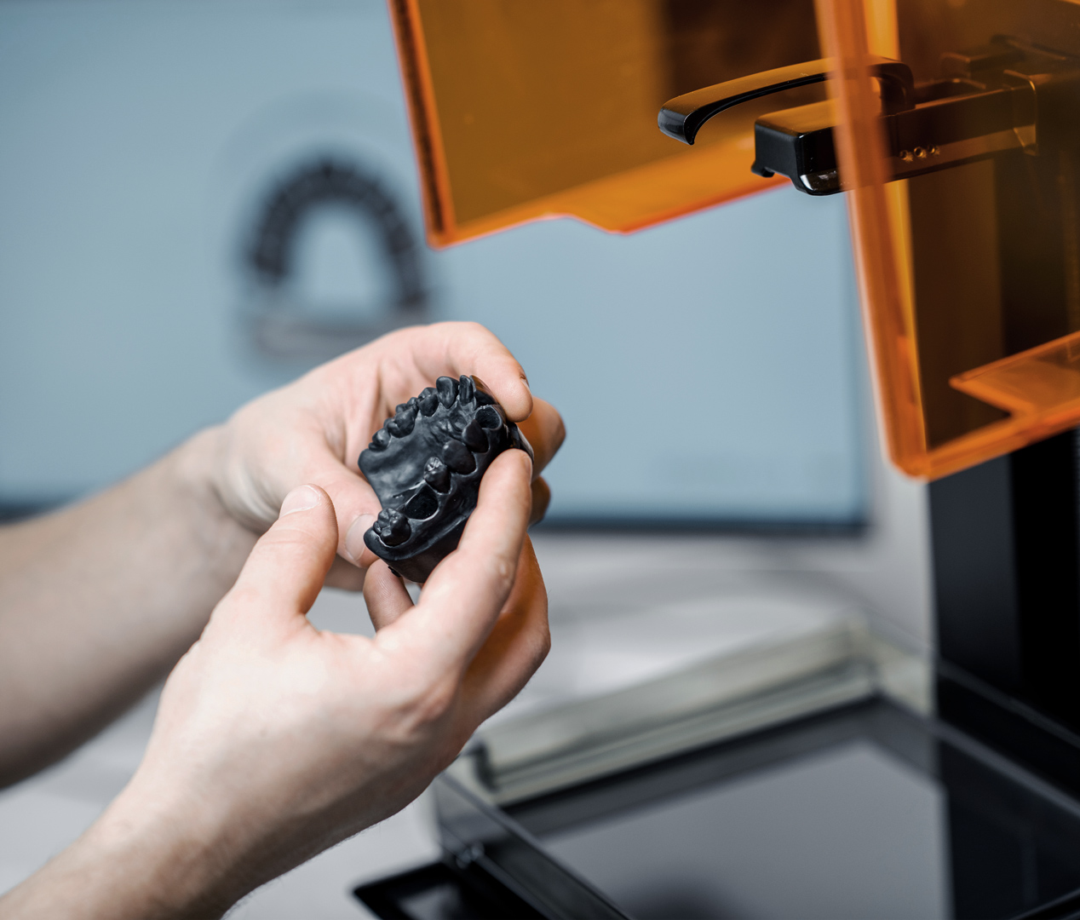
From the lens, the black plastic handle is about fifty-one centimetres away.
